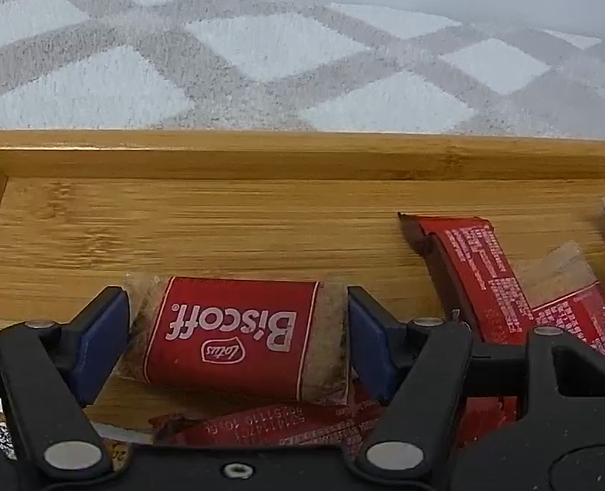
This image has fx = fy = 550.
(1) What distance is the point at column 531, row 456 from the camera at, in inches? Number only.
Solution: 2.5
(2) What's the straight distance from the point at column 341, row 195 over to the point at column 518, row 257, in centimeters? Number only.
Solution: 7.6
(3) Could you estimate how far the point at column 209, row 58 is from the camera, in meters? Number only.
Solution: 0.290
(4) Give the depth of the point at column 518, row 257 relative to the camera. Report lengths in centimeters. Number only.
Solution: 20.7
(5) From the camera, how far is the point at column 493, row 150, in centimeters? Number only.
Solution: 22.4
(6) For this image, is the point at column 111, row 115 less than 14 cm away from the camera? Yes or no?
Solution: No.
